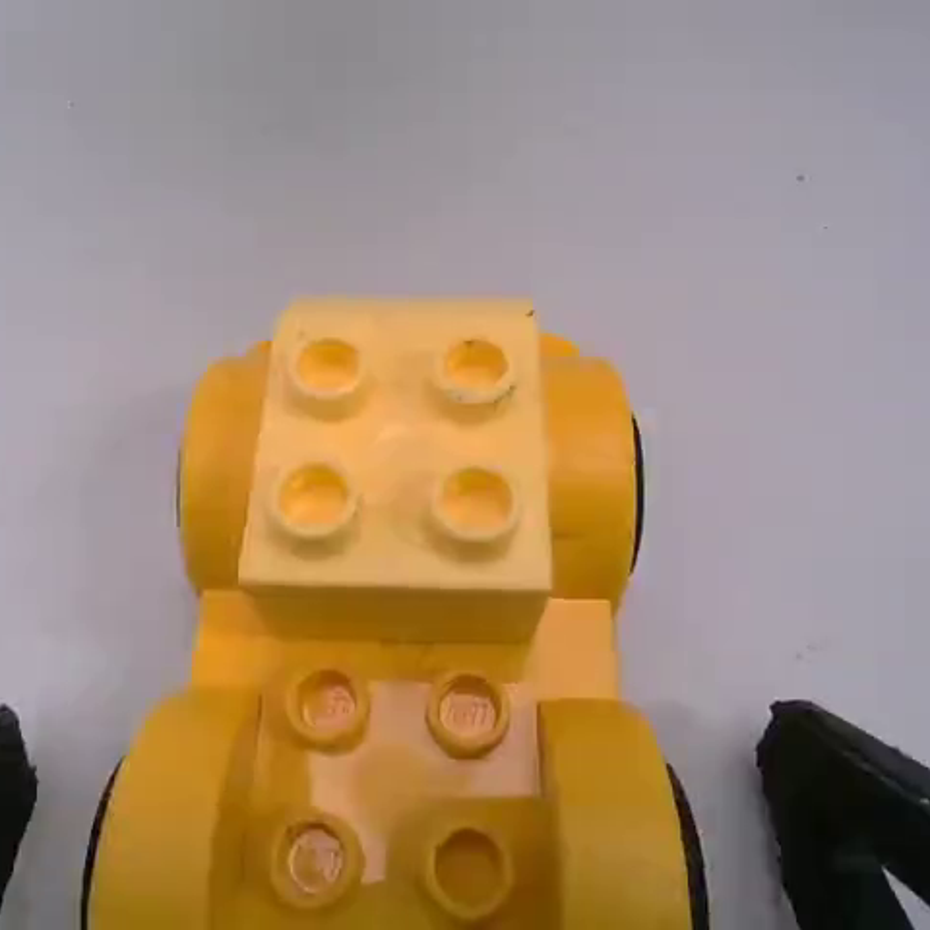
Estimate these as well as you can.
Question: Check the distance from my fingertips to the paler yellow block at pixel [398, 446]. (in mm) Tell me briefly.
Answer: Approximately 39 millimeters.

